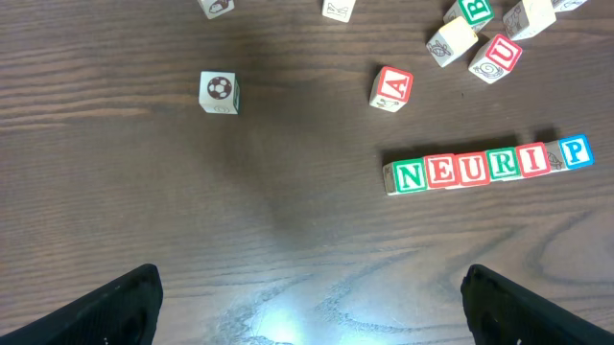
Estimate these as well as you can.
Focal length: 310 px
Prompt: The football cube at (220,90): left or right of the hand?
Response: left

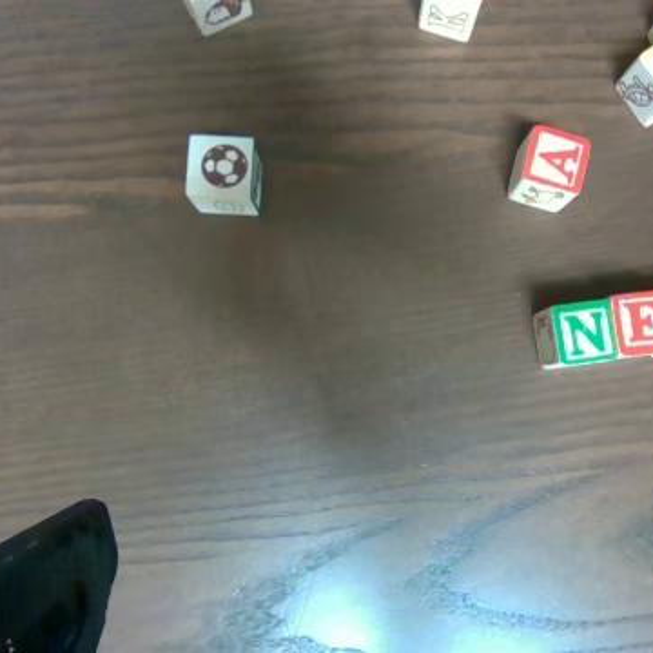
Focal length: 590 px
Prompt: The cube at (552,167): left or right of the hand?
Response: right

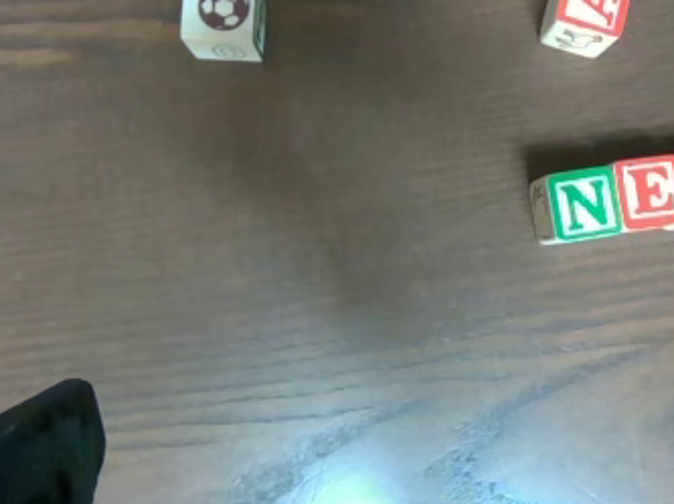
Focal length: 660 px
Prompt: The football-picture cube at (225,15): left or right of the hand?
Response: left

